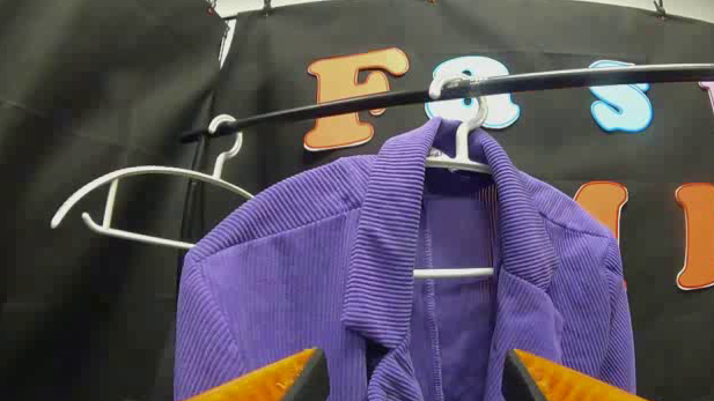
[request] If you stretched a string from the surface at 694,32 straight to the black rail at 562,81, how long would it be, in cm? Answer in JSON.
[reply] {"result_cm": 108.1}
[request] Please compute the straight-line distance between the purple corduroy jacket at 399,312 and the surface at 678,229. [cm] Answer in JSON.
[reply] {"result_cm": 81.1}
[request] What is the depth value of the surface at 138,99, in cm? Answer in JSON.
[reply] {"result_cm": 75.2}
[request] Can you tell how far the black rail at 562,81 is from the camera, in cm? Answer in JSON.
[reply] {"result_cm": 25.6}
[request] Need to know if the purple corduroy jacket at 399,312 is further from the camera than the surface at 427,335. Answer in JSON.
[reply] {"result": false}
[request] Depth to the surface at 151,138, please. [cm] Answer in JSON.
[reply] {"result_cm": 80.2}
